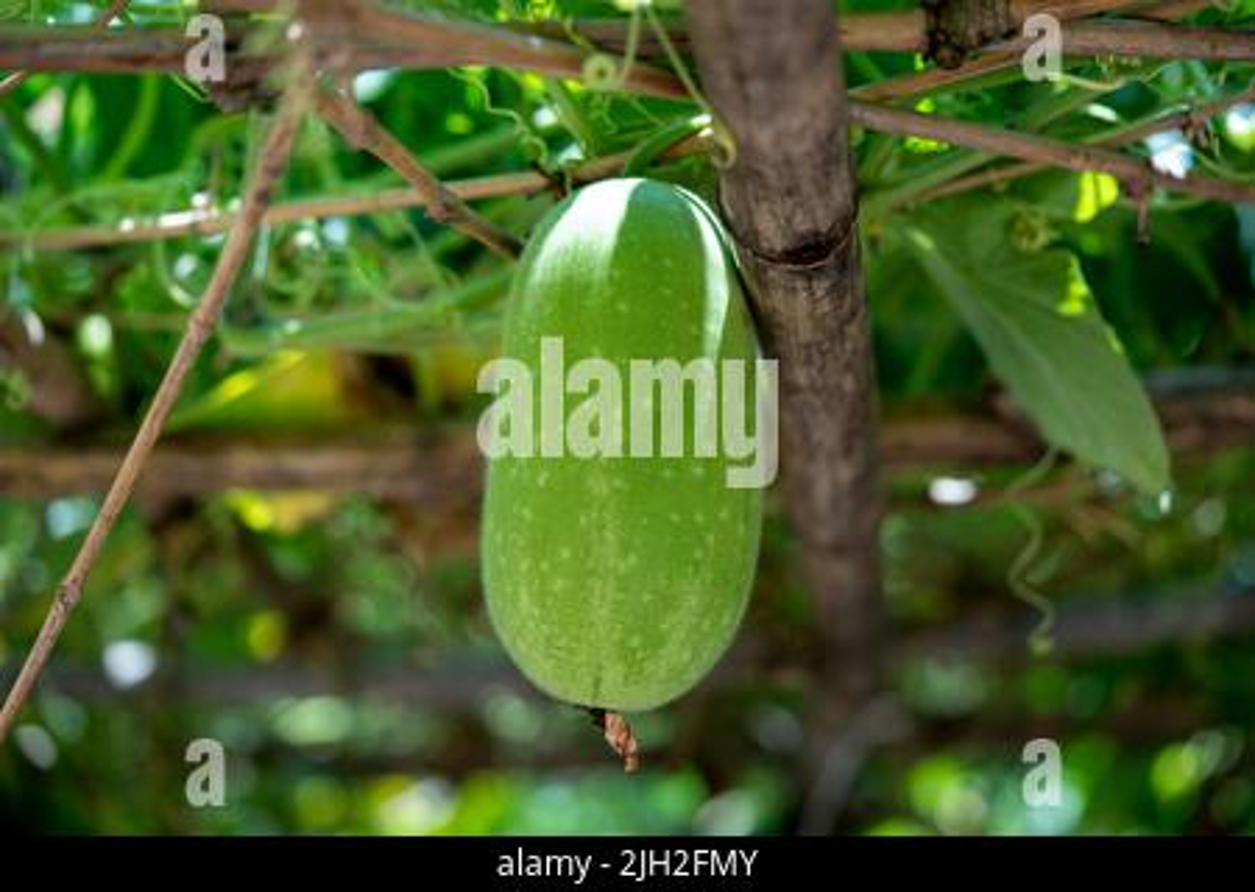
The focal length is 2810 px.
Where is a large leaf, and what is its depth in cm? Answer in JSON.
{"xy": [1044, 335], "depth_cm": 149.3}
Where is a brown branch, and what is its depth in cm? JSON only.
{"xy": [411, 171], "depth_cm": 120.0}
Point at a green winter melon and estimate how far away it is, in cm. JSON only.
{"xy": [631, 508], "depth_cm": 115.4}
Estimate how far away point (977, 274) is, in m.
1.491
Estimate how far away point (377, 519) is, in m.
1.914
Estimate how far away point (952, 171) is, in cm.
138.0
